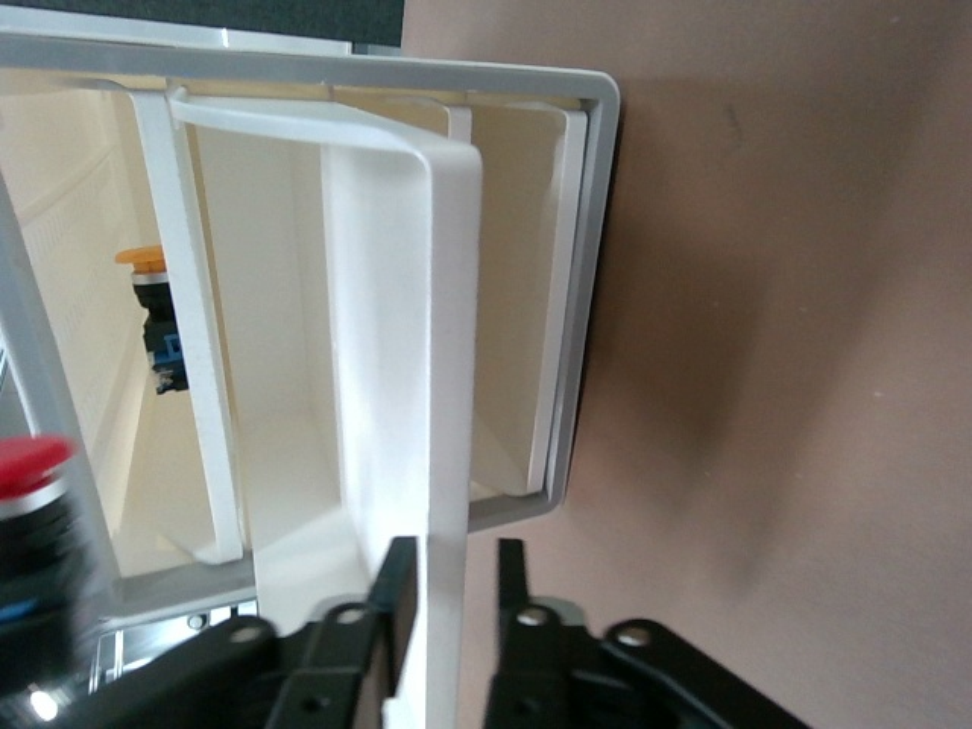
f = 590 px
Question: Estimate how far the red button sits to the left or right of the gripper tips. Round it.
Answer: Left by 20 centimeters.

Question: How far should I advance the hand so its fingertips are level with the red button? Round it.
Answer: About 10 centimeters.

